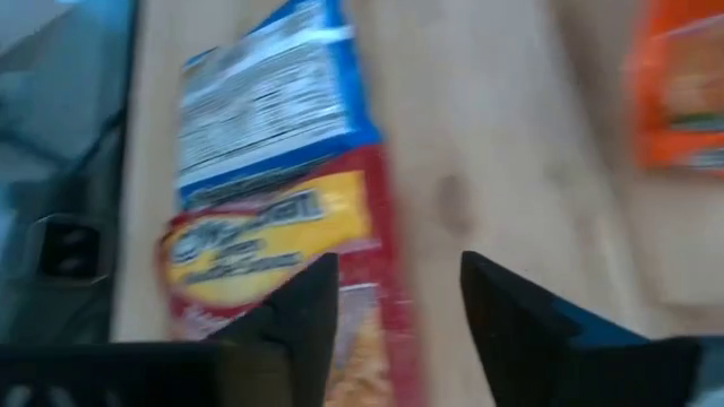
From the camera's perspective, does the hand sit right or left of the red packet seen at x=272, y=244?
right
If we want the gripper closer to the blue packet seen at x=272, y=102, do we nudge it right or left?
left
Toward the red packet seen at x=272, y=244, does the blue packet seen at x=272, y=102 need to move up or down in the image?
down
